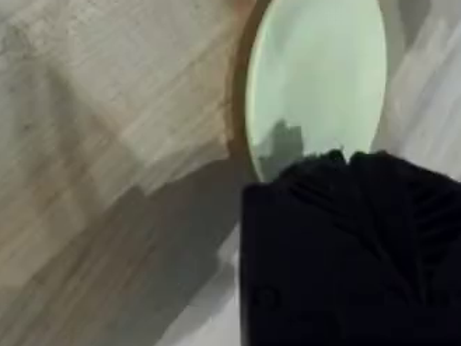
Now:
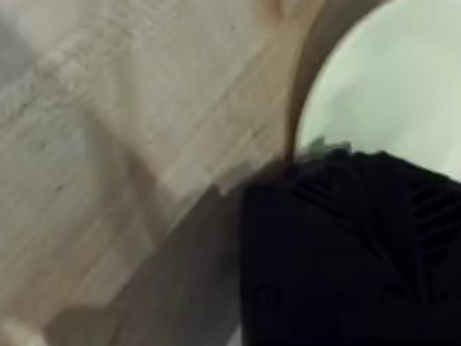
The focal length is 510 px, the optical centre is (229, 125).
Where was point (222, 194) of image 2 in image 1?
[186, 155]
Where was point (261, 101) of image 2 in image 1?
[227, 76]
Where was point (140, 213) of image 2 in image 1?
[102, 160]
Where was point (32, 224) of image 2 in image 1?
[1, 154]
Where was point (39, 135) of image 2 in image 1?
[9, 80]
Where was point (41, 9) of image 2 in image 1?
out of view
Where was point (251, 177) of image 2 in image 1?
[216, 144]
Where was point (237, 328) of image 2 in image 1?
[200, 282]
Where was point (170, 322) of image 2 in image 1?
[130, 263]
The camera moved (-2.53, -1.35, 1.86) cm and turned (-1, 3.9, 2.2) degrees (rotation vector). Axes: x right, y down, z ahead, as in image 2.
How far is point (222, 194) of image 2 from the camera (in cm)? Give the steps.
Match in image 1: (186, 155)
Lens distortion: small
Without the rotation = (186, 155) rotated by (1, -3.9, -2.2) degrees = (152, 149)
Parallax in x = 152 - 222 = -70 px
Pixels from centre = 152 - 229 = -77 px
Depth = (focal length * move right - pixels from centre * move ahead) / parallax = (510 * (-2.53) - (-77) * 1.86) / (-70) = (-1290.3 - (-143.22)) / (-70) = -1147.08 / (-70) = 16.4 cm
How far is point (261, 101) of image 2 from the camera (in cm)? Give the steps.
Match in image 1: (227, 76)
Lens distortion: small
Without the rotation = (227, 76) rotated by (1, -3.9, -2.2) degrees = (190, 68)
Parallax in x = 190 - 261 = -71 px
Pixels from centre = 190 - 229 = -39 px
Depth = (focal length * move right - pixels from centre * move ahead) / parallax = (510 * (-2.53) - (-39) * 1.86) / (-71) = (-1290.3 - (-72.54)) / (-71) = -1217.76 / (-71) = 17.2 cm
